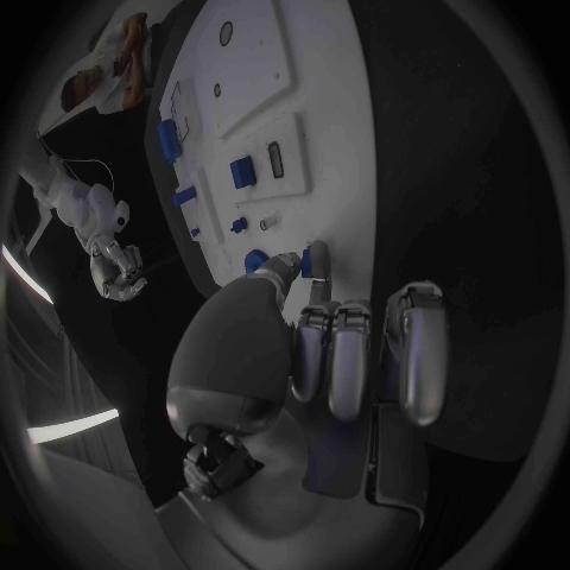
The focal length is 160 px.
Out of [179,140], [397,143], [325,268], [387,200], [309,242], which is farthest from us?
[179,140]

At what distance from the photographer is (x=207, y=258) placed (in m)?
0.377

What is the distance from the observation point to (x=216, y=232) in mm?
252

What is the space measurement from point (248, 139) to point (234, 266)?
19.6cm

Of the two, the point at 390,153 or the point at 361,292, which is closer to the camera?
the point at 390,153

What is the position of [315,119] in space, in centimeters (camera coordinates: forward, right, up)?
(9.1, 2.0, 9.5)

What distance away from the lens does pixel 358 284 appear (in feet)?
0.449

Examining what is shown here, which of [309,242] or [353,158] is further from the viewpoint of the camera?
[309,242]

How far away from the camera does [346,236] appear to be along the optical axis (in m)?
0.123

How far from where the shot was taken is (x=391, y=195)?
9.0cm

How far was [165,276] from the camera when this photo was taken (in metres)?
1.335

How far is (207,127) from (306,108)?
154 millimetres

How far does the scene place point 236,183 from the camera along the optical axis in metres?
0.139

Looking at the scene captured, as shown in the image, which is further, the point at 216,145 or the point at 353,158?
the point at 216,145

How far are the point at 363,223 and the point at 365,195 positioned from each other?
0.017 meters

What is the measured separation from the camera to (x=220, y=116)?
129mm

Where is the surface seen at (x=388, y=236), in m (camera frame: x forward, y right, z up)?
(0.104, 0.075, 0.029)

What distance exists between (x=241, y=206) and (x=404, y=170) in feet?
0.584

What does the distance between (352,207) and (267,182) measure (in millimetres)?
78

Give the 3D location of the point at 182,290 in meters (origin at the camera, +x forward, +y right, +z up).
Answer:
(1.473, -1.085, -0.033)

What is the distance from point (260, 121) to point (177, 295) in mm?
1753

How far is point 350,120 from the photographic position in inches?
3.09

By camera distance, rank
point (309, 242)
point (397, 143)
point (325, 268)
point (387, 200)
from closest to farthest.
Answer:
point (397, 143)
point (387, 200)
point (325, 268)
point (309, 242)
